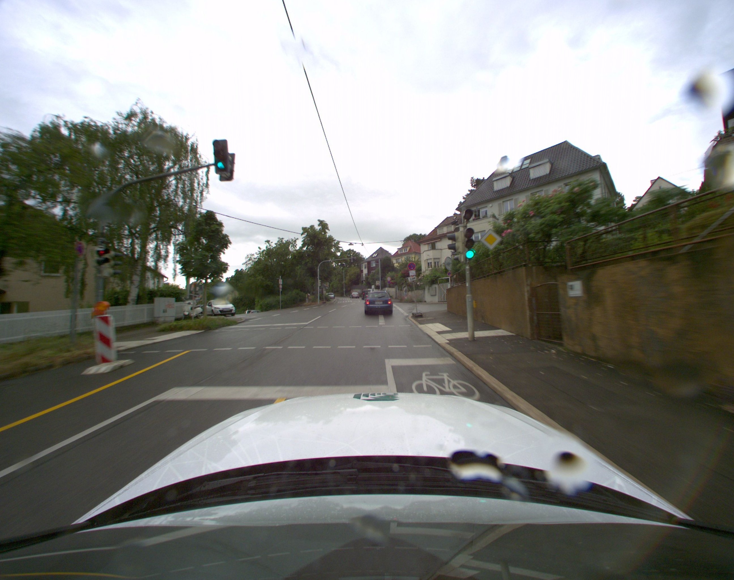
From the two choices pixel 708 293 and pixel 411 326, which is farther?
pixel 411 326

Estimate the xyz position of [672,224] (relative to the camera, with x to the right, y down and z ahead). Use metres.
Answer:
(4.24, -0.89, 3.88)

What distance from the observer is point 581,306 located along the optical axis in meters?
5.41

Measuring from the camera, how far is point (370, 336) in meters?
8.99

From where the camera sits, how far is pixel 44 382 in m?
5.20

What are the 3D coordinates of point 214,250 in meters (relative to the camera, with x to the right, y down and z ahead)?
(-8.06, -1.91, 14.07)

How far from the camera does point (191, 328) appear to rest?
12.0m

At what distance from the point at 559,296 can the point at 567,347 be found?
1.10 m

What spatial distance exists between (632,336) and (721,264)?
5.10 ft

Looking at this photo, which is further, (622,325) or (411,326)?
(411,326)

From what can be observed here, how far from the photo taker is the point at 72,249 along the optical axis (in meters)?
7.11

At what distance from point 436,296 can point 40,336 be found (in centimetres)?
2747

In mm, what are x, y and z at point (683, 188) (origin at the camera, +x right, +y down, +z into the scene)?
(5674, -1794, 5003)

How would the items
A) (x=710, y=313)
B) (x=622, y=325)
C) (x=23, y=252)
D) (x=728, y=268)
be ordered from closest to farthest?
(x=728, y=268), (x=710, y=313), (x=622, y=325), (x=23, y=252)

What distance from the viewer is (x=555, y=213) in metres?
6.72

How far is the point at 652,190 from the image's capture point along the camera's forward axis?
529 centimetres

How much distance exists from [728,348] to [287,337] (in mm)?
9062

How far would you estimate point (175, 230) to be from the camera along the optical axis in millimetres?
15715

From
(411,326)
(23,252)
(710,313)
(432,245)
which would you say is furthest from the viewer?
(432,245)

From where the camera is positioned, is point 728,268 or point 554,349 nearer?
point 728,268

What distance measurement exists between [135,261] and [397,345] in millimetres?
15472

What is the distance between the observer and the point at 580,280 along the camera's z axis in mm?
5409

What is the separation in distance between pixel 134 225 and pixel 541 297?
18776mm
